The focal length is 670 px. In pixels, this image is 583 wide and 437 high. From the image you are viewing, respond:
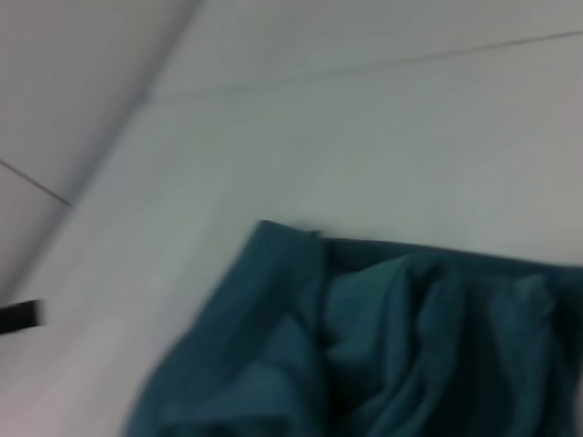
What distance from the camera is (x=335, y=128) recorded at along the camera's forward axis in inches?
21.09

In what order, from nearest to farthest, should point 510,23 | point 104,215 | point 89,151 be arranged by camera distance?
point 510,23 → point 104,215 → point 89,151

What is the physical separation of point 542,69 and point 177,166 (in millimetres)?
376

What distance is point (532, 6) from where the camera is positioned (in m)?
0.461

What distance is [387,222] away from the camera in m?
0.444

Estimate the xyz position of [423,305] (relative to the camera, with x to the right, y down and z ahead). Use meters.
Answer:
(0.062, 0.041, 0.321)

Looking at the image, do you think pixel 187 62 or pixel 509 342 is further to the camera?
pixel 187 62

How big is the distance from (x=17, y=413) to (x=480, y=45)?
1.696 feet

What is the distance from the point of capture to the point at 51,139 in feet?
2.889

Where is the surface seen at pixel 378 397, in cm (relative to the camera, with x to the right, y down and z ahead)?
(4.1, 8.4, 31.8)

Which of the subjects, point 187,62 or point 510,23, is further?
point 187,62

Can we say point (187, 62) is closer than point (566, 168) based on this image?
No

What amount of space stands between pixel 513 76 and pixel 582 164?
0.092 m

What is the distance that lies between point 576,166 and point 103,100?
688 millimetres

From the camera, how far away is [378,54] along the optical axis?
550mm

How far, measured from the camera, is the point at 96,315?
0.630m

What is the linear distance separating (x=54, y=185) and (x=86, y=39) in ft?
0.649

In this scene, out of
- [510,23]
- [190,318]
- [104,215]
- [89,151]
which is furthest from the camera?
[89,151]

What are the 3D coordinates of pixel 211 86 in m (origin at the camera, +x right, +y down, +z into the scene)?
(-0.087, -0.143, 0.726)

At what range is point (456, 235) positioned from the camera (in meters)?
0.402

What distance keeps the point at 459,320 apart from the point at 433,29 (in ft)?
0.935

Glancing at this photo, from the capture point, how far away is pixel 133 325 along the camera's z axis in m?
0.579

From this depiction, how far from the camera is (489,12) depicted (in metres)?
0.487
